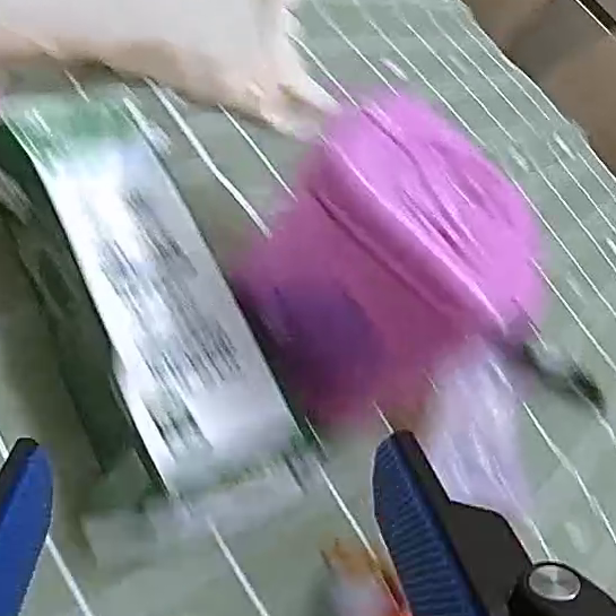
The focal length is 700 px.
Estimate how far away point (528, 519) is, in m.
0.272
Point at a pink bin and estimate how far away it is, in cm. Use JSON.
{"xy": [400, 250], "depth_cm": 18.8}
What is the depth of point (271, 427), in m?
0.213
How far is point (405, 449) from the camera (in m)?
0.108
